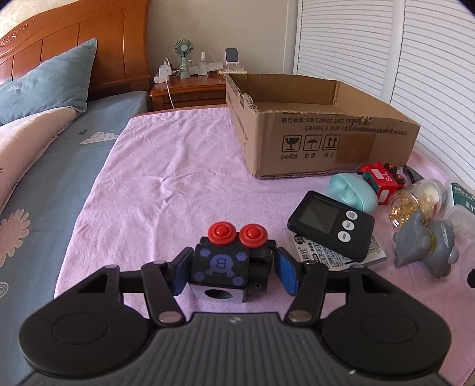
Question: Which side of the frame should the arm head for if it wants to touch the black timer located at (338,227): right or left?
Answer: Right.

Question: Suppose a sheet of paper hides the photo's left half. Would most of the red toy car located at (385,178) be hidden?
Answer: No.

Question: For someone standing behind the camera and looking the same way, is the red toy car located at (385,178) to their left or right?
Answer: Right.

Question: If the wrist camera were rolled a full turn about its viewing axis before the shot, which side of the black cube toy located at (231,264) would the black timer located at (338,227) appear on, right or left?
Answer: Right.

